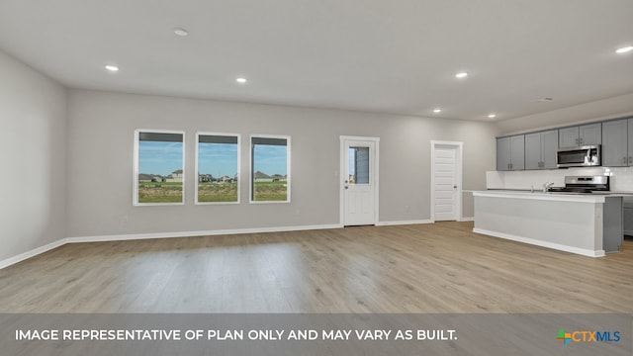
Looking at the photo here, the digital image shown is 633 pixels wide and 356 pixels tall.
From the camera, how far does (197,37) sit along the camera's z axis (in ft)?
11.2

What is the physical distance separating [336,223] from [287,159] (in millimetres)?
1937

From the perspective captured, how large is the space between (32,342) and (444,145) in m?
8.45

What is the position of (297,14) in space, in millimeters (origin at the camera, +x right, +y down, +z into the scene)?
(-196, -1665, 2928)

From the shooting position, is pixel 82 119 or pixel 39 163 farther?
pixel 82 119

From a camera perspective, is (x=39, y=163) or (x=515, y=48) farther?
(x=39, y=163)

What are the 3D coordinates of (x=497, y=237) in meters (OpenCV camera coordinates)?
(3.64, 1.21, 5.80)

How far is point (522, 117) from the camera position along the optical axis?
25.7 feet

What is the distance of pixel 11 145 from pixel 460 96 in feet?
24.5

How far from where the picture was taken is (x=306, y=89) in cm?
539

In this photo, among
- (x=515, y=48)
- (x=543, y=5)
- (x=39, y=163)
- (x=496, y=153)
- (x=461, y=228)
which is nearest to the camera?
(x=543, y=5)

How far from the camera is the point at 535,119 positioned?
762 cm

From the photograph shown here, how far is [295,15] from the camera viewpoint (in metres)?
2.95

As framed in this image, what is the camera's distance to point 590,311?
250 cm

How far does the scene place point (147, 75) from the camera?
15.3 feet

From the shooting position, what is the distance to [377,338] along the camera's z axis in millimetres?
2076

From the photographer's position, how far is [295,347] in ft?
6.42

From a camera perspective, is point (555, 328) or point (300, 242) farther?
point (300, 242)

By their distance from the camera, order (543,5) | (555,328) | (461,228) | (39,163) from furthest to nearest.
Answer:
(461,228)
(39,163)
(543,5)
(555,328)

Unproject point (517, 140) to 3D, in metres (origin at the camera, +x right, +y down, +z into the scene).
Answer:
(5.53, -1.02, 7.91)

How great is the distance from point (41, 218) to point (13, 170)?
98 cm

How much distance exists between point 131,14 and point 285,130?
387 cm

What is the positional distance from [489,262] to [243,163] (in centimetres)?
483
